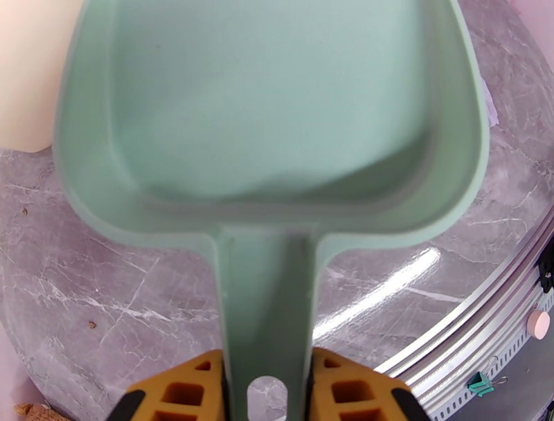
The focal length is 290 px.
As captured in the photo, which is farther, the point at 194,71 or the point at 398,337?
the point at 398,337

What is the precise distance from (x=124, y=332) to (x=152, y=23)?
11.29 inches

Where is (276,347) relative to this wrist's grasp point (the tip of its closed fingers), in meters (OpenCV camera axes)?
(-0.001, -0.014, -0.020)

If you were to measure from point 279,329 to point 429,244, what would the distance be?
0.856ft

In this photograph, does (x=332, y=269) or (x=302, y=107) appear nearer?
(x=302, y=107)

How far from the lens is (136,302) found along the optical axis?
0.26m

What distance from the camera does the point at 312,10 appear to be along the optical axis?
0.08 m

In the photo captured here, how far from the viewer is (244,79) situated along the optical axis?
0.09 m

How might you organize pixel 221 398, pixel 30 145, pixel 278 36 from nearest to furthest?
pixel 221 398 → pixel 278 36 → pixel 30 145

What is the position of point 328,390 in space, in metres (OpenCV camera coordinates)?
(0.015, 0.046, 0.065)

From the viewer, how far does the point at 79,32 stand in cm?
6.6

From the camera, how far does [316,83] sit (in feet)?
0.28

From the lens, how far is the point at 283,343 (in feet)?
0.23

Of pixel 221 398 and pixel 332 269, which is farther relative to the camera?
pixel 332 269

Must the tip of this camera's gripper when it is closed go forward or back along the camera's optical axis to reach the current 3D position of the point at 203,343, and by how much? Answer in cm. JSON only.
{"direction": "forward", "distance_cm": 17.5}

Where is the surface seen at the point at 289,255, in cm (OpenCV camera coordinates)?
(0.4, 0.9, 6.7)

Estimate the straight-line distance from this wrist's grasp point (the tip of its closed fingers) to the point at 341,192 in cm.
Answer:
6.0

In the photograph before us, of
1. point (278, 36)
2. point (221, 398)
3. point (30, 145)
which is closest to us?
point (221, 398)

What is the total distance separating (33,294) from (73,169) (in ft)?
1.06

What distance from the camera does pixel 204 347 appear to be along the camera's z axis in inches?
10.43

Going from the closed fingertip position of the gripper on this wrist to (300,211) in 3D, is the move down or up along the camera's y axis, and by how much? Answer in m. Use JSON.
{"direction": "up", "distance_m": 0.050}

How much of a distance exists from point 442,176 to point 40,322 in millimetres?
420

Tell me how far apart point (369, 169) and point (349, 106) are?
0.072 ft

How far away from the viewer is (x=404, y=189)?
90mm

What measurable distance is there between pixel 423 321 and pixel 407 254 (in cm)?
8.2

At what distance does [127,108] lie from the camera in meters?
0.09

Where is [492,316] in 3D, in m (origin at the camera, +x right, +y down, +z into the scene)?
(0.294, 0.132, 0.277)
